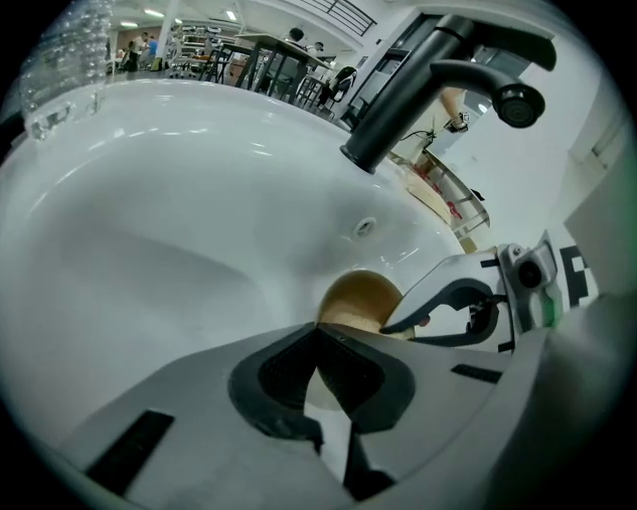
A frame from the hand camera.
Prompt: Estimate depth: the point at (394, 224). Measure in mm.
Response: 170

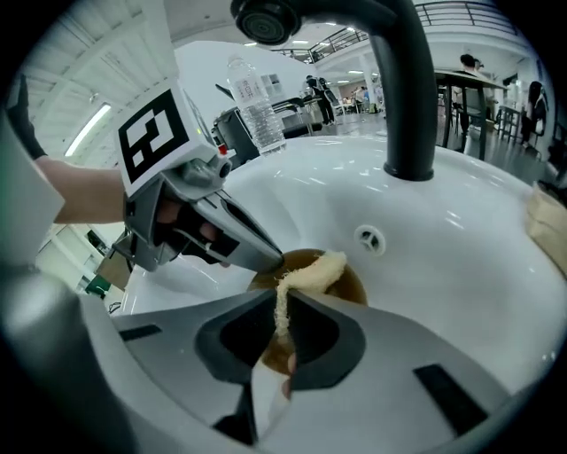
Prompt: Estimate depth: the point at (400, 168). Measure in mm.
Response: 82

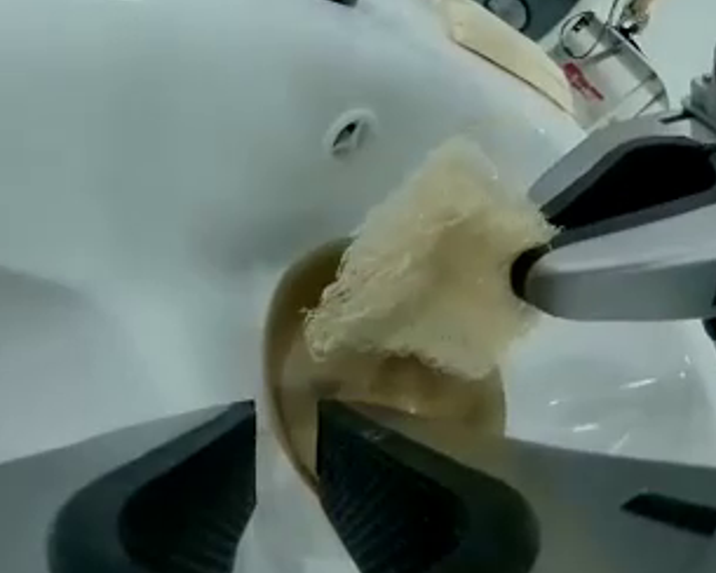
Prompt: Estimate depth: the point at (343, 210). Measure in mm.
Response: 141

